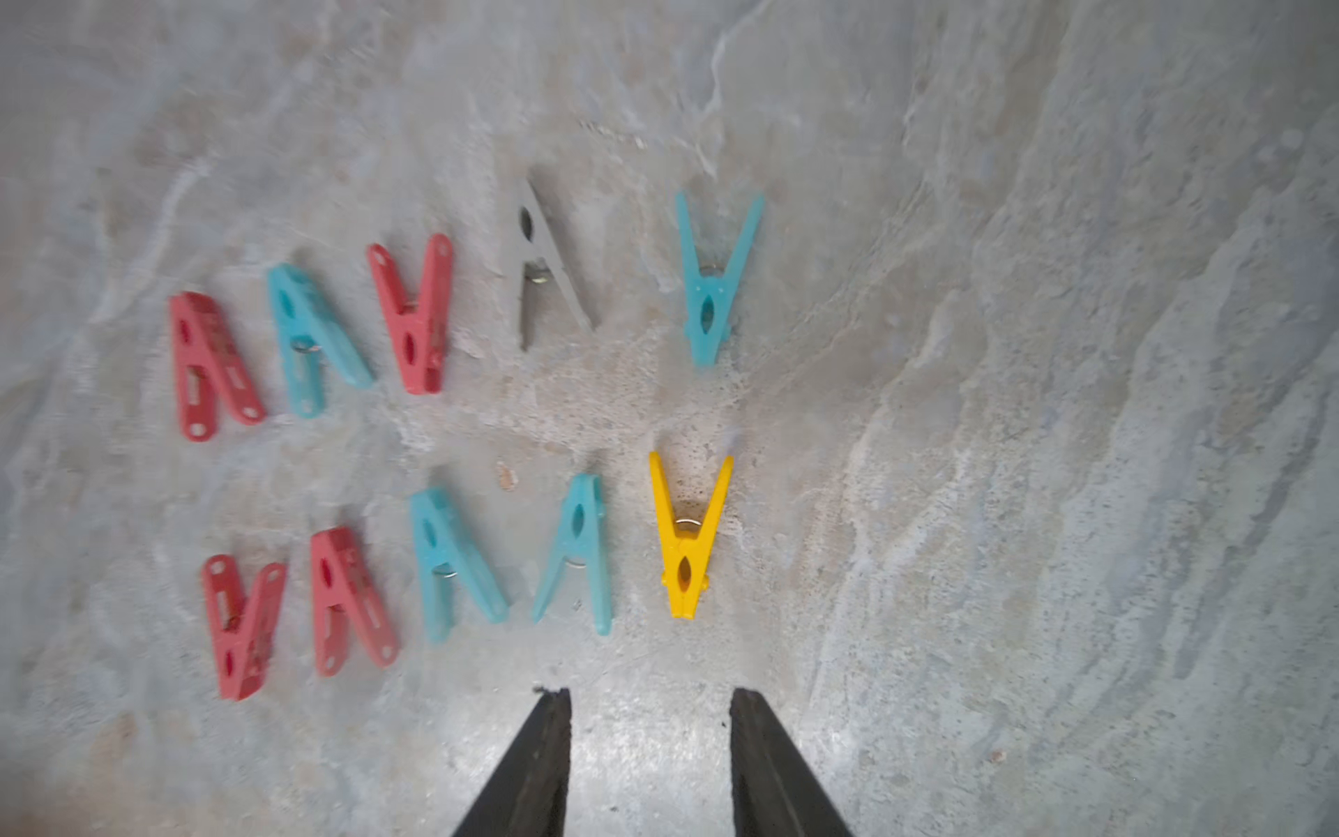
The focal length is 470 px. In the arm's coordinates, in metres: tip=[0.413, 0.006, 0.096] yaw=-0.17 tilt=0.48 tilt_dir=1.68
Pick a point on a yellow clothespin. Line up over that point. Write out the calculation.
Yellow clothespin: at (685, 536)
Going straight down, the gripper lands at: (682, 595)
Offset right in the image ≈ 0.001 m
Offset up in the image ≈ 0.018 m
Image right, in the arm's axes = (cos(yaw), sin(yaw)) = (cos(-0.17), sin(-0.17)) = (0.986, -0.169)
Image up, in the arm's axes = (-sin(yaw), cos(yaw)) = (0.169, 0.986)
Move = offset right × image right + offset up × image up = 0.001 × (0.986, -0.169) + 0.018 × (0.169, 0.986) = (0.004, 0.018) m
Target = tip + move = (0.413, 0.006) + (0.004, 0.018) = (0.417, 0.024) m
Distance to move = √(0.004² + 0.018²) = 0.018 m
Already lined up (within 0.02 m)? 0.018 < 0.02, so yes
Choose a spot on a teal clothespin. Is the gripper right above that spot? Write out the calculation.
Teal clothespin: at (713, 282)
Going straight down, the gripper lands at: (682, 595)
Offset right in the image ≈ 0.010 m
Offset up in the image ≈ 0.100 m
Image right, in the arm's axes = (cos(yaw), sin(yaw)) = (cos(-0.17), sin(-0.17)) = (0.986, -0.169)
Image up, in the arm's axes = (-sin(yaw), cos(yaw)) = (0.169, 0.986)
Move = offset right × image right + offset up × image up = 0.010 × (0.986, -0.169) + 0.100 × (0.169, 0.986) = (0.027, 0.097) m
Target = tip + move = (0.413, 0.006) + (0.027, 0.097) = (0.440, 0.103) m
Distance to move = √(0.027² + 0.097²) = 0.101 m
Lined up (within 0.02 m)? 0.101 ≥ 0.02, so no
